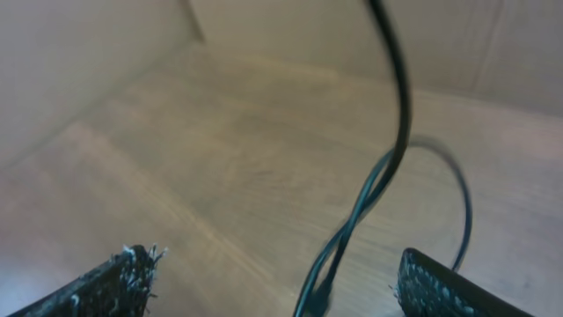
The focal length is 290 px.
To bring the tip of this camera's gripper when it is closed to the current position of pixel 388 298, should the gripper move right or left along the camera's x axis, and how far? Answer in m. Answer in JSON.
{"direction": "right", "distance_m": 0.107}

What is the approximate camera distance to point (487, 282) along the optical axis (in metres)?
0.265

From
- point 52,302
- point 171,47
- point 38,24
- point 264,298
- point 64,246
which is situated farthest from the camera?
point 171,47

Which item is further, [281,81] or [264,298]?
[281,81]

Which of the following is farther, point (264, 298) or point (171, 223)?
point (171, 223)

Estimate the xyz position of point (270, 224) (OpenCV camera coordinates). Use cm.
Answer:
(-1.1, 8.5, 36.5)

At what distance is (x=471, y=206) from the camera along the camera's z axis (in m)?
0.316

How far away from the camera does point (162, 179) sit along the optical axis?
0.473m

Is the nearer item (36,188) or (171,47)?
(36,188)

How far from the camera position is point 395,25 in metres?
0.430

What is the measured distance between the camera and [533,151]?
34.2cm

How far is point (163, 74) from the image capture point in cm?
74.2

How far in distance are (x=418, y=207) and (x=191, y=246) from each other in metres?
0.286

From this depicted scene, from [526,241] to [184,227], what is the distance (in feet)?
1.290

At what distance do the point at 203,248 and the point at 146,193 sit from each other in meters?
0.162

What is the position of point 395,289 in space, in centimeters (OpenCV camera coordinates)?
(11.5, 13.0, 28.0)

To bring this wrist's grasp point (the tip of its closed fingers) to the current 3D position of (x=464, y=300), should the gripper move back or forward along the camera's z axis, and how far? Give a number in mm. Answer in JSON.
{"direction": "back", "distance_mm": 30}

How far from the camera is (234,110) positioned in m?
0.552

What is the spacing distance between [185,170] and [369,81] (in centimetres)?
35.5

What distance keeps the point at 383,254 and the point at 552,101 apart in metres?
0.307

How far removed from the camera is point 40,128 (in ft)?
2.100

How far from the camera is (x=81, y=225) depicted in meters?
0.448

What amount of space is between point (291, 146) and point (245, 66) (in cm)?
30.0

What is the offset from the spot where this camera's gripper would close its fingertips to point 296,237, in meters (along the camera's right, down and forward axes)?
(0.021, 0.062, 0.249)

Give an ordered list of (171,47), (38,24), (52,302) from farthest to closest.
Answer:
(171,47) > (38,24) > (52,302)

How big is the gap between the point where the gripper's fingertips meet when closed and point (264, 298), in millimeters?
242

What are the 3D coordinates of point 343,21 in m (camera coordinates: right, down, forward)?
(0.109, -0.230, 0.482)
